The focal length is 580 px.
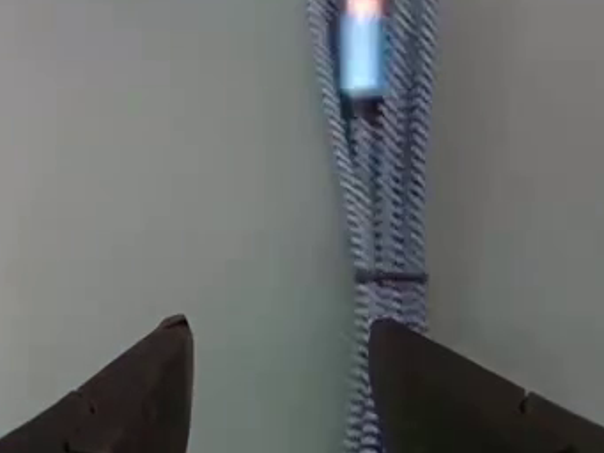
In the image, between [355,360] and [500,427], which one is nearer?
[500,427]

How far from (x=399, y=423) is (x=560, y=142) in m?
0.077

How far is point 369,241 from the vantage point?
0.117 metres

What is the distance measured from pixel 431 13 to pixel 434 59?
11 mm

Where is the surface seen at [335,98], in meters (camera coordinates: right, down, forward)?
(0.007, -0.027, 0.124)

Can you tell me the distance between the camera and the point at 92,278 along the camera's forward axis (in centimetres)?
11.9

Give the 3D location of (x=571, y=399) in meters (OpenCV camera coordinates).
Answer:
(0.055, 0.036, 0.125)

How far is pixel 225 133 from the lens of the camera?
12.7 centimetres

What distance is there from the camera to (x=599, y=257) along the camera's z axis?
13.0 cm

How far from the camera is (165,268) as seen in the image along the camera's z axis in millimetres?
121

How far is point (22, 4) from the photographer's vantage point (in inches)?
5.01

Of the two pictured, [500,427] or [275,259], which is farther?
[275,259]

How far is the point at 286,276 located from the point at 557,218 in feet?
0.196

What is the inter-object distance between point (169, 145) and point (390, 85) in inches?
1.91

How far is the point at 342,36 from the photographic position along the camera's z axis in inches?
4.85

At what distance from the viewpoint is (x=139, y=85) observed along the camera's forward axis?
0.127 meters

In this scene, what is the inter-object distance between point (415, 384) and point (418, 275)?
36mm

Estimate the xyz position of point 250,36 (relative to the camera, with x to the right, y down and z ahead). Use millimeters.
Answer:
(-12, -43, 131)

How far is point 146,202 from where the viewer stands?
0.403 feet

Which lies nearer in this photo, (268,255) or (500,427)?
(500,427)

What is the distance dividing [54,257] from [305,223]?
0.181ft
